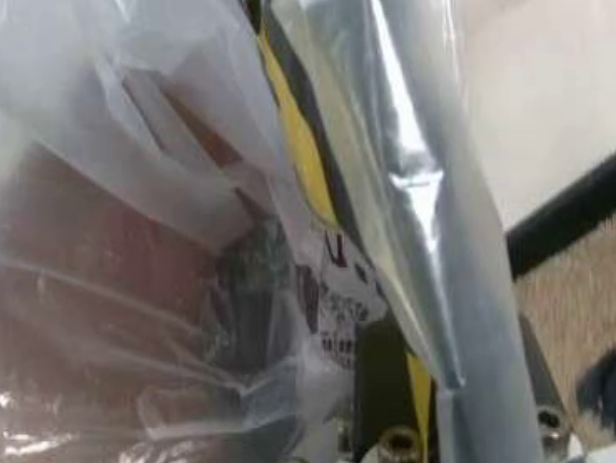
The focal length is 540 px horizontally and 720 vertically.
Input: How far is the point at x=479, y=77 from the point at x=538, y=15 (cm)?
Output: Close to 5.5 centimeters.
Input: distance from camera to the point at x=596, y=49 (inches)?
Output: 16.0 inches or so.
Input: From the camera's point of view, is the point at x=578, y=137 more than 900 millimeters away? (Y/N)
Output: N
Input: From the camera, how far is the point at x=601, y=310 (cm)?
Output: Estimated at 46.2 centimeters.
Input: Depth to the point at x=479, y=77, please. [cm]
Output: 42.9 centimeters from the camera.
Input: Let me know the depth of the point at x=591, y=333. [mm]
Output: Approximately 461 millimeters.
